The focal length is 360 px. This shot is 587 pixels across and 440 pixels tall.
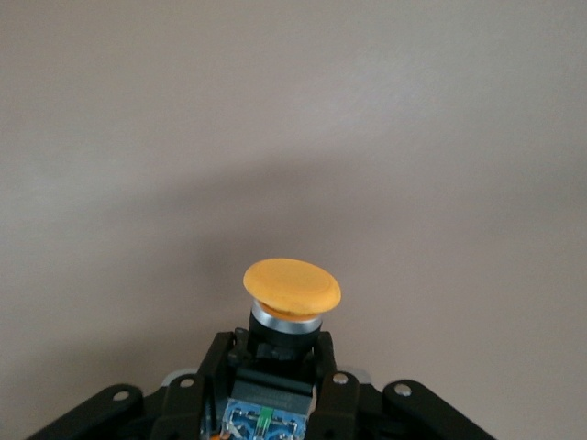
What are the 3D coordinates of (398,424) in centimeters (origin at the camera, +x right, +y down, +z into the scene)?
(3.0, 5.9, 10.1)

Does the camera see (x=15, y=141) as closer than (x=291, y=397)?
No

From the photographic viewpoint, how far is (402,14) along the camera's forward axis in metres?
0.330

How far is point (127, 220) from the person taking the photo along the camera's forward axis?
0.402m

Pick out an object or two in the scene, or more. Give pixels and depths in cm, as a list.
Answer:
- button [292,299]: 13.5 cm

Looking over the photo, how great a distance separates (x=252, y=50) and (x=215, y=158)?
113mm

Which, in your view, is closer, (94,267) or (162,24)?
(162,24)

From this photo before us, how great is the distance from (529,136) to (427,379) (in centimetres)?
29.6

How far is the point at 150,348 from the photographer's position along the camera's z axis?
44.3 cm

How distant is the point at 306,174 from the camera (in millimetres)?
375

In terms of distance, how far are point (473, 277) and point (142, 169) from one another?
38.3cm

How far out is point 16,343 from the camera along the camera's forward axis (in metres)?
0.454

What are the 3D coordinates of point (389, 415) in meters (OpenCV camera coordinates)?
(0.028, 0.058, 0.104)

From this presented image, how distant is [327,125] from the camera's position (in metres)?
0.360

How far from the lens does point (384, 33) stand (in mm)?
336

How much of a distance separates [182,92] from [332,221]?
205 millimetres

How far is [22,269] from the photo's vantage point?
1.400 ft

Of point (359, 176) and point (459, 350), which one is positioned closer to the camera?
point (359, 176)
